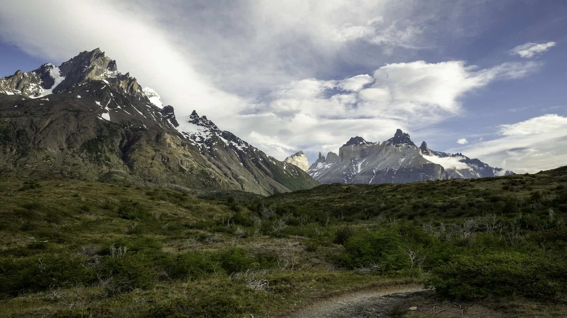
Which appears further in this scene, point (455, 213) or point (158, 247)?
point (455, 213)

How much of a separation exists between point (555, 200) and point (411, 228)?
21479 millimetres

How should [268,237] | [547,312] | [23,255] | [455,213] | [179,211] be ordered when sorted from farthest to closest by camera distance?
1. [179,211]
2. [455,213]
3. [268,237]
4. [23,255]
5. [547,312]

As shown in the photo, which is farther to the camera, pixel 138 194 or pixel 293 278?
pixel 138 194

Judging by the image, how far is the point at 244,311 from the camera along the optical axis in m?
10.4

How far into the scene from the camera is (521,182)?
4822cm

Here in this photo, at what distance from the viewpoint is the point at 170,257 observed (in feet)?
61.4

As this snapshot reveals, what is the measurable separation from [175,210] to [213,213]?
7.50 metres

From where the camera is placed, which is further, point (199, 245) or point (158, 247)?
point (199, 245)

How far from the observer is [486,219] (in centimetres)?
3034

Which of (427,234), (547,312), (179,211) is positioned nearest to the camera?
(547,312)

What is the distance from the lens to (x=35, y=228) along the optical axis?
82.8ft

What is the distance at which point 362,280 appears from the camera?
1575cm

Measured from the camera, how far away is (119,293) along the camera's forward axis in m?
12.9

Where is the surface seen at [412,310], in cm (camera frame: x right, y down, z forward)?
(490, 578, 1037)

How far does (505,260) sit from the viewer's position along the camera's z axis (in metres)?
11.7

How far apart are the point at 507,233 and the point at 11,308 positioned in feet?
107

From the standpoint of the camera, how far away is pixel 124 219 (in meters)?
36.4

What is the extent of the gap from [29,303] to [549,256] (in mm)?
22552

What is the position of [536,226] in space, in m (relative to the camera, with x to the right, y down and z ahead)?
(24.15, 6.43, 25.97)

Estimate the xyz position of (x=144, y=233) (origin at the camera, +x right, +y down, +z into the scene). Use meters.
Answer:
(-15.38, 8.30, 30.20)

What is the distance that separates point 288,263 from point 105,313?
493 inches

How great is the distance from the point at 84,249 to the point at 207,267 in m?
10.8
